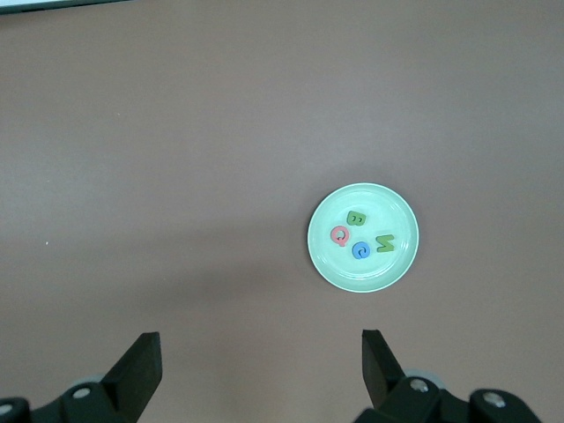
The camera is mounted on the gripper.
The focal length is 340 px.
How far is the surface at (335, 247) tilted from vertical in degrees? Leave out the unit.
89
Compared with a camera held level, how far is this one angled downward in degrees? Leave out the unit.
85
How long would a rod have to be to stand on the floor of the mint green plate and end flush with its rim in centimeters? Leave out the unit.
1.8
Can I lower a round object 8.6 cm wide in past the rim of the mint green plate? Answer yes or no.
yes
